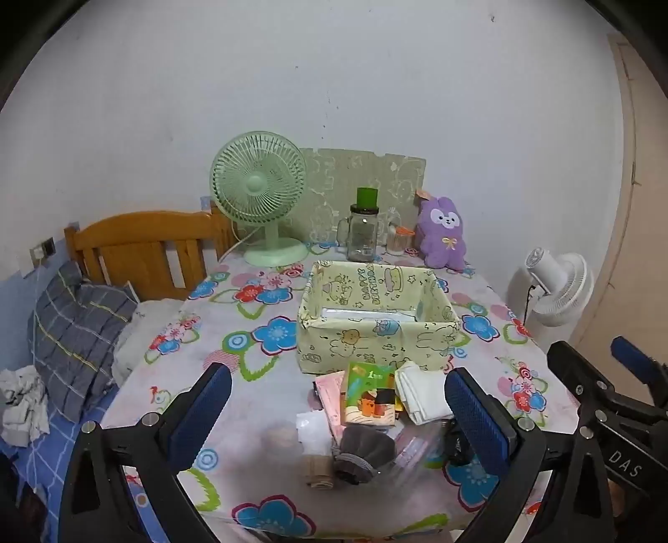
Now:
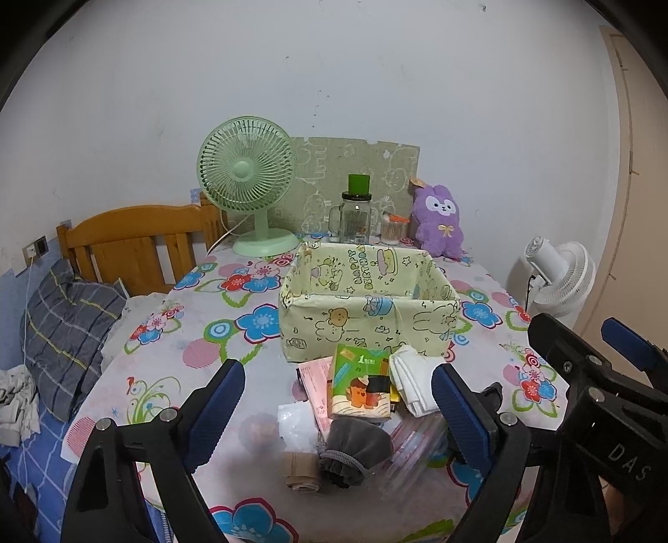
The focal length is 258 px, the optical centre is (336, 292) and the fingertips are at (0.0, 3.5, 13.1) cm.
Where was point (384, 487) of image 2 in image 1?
[388, 485]
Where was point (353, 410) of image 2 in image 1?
[363, 419]
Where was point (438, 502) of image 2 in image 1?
[434, 499]
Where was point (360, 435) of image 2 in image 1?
[370, 441]
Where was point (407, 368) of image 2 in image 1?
[410, 382]
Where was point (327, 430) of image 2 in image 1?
[340, 435]
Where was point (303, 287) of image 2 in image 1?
[316, 304]
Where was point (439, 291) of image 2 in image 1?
[441, 311]
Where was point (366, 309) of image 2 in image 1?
[376, 330]
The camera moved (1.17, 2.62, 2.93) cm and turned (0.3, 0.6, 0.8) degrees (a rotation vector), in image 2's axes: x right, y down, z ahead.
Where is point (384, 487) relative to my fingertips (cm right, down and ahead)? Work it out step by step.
Same point in image 1: (388, 485)
Lens distortion: too large to triangulate
Depth by eye ≈ 16.9 cm
Right of the camera ≈ 4.0 cm
Down from the camera ≈ 16.6 cm
From the fingertips = (right, down, depth) - fingertips = (4.0, 16.6, 16.9) - (0.0, 3.5, 13.1) = (4.0, 13.1, 3.8) cm
Between the fingers? no
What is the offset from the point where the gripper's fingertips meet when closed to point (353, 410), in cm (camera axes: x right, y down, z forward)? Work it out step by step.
Same point in image 1: (363, 419)
Lens distortion: too large to triangulate
Depth by eye ≈ 20.0 cm
Right of the camera ≈ 1.4 cm
Down from the camera ≈ 10.0 cm
From the fingertips = (right, down, depth) - fingertips = (1.4, 10.0, 20.0) - (0.0, 3.5, 13.1) = (1.4, 6.5, 6.9) cm
Between the fingers? no
